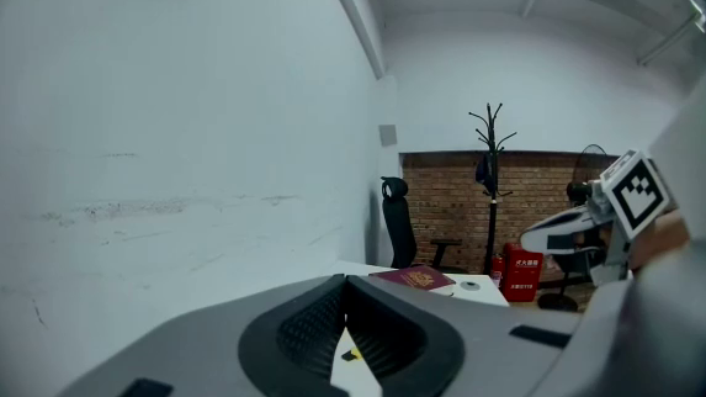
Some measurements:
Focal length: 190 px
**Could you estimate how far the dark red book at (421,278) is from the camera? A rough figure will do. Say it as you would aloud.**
Five hundred twenty-three millimetres.

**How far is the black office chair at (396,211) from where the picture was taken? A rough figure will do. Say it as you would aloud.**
One thousand two hundred forty-six millimetres.

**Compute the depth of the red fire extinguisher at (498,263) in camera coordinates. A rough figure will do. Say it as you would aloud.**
One thousand four hundred twenty-five millimetres.

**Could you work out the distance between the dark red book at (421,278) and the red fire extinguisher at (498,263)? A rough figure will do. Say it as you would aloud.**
One thousand six hundred fifteen millimetres.

